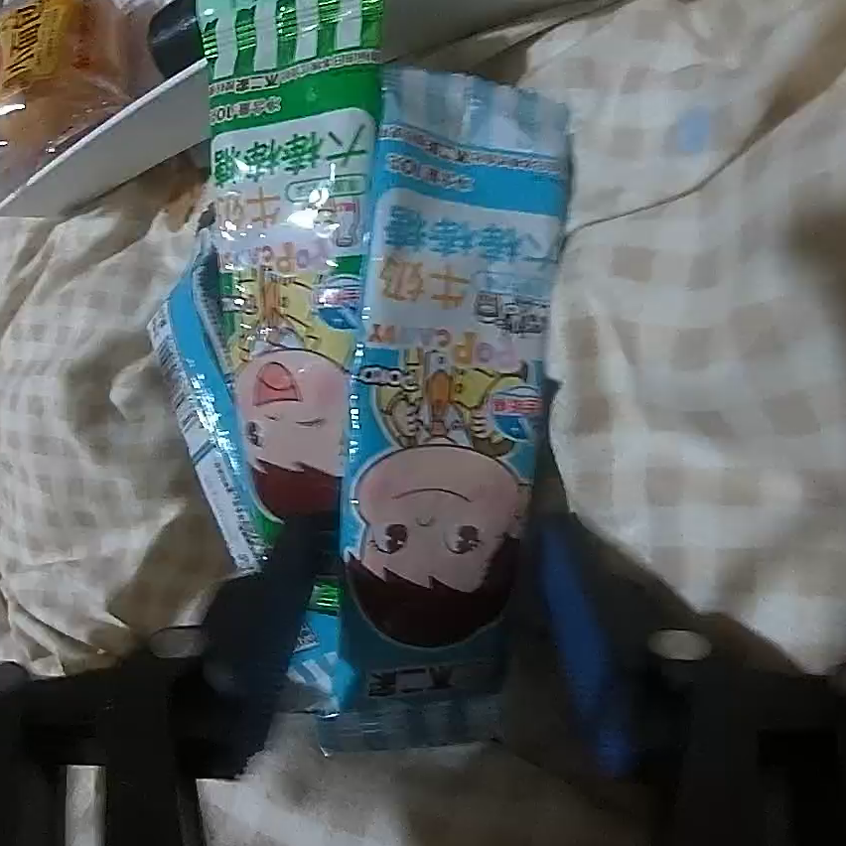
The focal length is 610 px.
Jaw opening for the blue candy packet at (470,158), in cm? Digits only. 3.5
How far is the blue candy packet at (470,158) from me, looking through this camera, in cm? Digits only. 11.1
